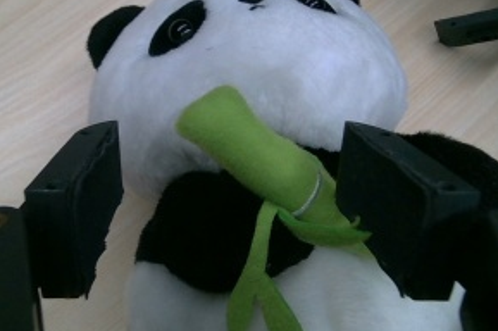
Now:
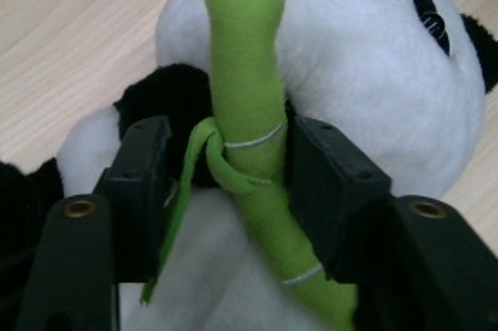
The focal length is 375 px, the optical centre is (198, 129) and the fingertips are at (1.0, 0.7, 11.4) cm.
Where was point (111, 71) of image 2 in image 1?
[52, 72]
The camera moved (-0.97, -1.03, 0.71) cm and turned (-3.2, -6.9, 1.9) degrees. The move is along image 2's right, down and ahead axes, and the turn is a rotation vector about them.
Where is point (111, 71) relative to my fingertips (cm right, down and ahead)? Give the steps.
Same point in image 1: (52, 72)
Lens distortion: small
Corrected for the turn = (52, 72) rotated by (3.2, 6.9, -1.9) degrees = (99, 57)
Parallax in y = 57 - 71 = -14 px
Pixels from centre = 57 - 129 = -72 px
Depth = (focal length * move down - pixels from centre * move ahead) / parallax = (375 * (-1.03) - (-72) * 0.71) / (-14) = (-386.25 - (-51.12)) / (-14) = -335.13 / (-14) = 23.9 cm
Right of the camera = (x - centre x) * depth / focal length = (111 - 198) * 23.9 / 375 = -5.5 cm
Down from the camera = (y - centre y) * depth / focal length = (71 - 129) * 23.9 / 375 = -3.7 cm
From the fingertips = (right, down, depth) - fingertips = (-5.5, -3.7, 23.9) - (1.0, 0.7, 11.4) = (-6.5, -4.4, 12.5) cm
If I closed now, would that point be between the fingertips? no
